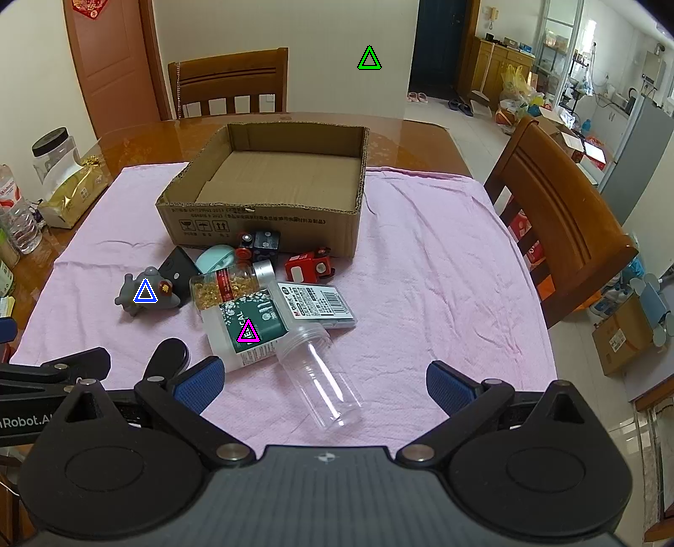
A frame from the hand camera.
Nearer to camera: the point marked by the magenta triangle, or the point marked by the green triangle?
The point marked by the magenta triangle.

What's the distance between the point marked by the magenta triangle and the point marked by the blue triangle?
5.1 inches.

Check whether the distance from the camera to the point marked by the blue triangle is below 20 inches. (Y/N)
Y.

